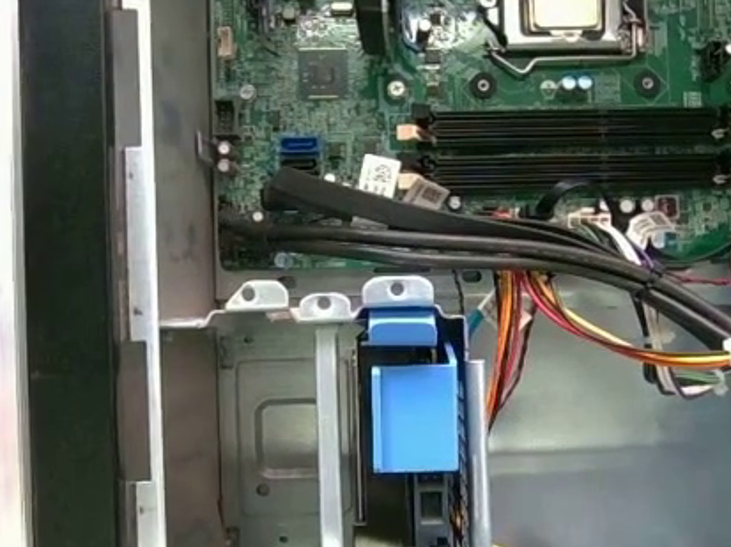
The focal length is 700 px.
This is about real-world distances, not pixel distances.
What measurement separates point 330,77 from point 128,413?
20.0 cm

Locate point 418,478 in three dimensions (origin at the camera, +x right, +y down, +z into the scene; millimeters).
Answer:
(13, 52, 173)

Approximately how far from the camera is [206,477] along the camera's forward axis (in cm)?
29.2

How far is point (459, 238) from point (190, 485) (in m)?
0.14

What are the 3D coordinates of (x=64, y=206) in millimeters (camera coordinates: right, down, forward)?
(-66, -15, 158)

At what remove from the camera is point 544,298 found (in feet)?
0.83

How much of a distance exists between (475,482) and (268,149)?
0.621 ft

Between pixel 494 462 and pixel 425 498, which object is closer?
pixel 425 498

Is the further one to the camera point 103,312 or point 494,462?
point 494,462

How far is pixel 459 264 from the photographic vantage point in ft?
0.79

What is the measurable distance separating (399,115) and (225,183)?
0.271 feet

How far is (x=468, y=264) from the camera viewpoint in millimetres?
242

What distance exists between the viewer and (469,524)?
0.18 m

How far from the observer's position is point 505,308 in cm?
25.3

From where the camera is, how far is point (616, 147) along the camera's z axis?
1.009 ft

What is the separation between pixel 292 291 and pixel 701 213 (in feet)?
0.62

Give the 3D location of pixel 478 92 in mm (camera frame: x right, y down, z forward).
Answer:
(51, -81, 314)

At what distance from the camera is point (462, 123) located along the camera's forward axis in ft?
1.01

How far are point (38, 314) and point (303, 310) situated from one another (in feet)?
0.19

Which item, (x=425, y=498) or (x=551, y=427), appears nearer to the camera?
(x=425, y=498)

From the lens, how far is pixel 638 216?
0.30 m
